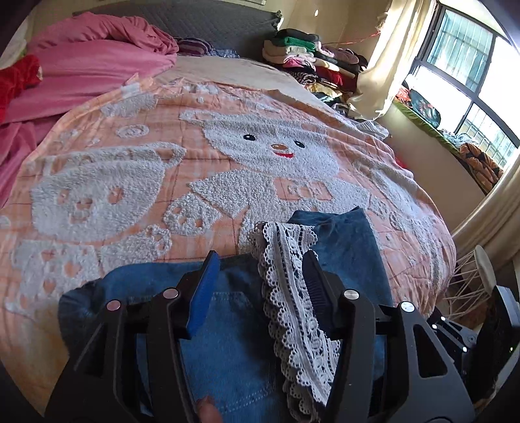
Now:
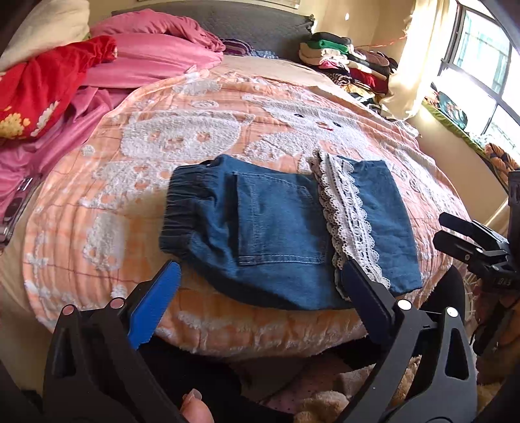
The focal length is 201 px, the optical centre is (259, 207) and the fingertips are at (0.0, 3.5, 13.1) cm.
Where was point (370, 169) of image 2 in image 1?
[342, 228]
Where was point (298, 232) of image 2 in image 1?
[232, 370]
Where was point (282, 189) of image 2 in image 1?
[205, 309]
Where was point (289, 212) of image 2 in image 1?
[216, 346]
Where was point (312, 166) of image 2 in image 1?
[255, 248]
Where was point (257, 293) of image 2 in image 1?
out of view
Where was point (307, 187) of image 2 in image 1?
[245, 292]
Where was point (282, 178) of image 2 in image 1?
[204, 289]
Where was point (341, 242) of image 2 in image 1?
[293, 369]
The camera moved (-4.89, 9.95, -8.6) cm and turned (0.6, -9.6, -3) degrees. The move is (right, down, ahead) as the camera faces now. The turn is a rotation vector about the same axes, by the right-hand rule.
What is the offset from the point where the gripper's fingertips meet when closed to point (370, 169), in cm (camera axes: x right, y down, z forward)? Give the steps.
In image 1: (342, 228)
Lens distortion: too large to triangulate
Depth ≈ 29.5 cm
Right of the camera ≈ 18.7 cm
Down from the camera ≈ -6.4 cm
Offset = (right, down, depth) − fingertips = (18.7, -6.4, 29.5) − (0.0, 3.5, 13.1) = (18.7, -9.9, 16.4) cm
Would closing now pinch that exact spot? no
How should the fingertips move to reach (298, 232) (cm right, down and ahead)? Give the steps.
In image 1: (232, 370)
Lens distortion: too large to triangulate
Depth ≈ 20.0 cm
Right of the camera = (x − centre x) × depth ÷ focal length = (298 − 259) × 20.0 ÷ 201 = 3.9 cm
Down from the camera = (y − centre y) × depth ÷ focal length = (232 − 207) × 20.0 ÷ 201 = 2.5 cm
Offset = (right, down, depth) − fingertips = (3.9, 2.5, 20.0) − (0.0, 3.5, 13.1) = (3.9, -1.0, 6.9) cm
Would closing now pinch that exact spot? no
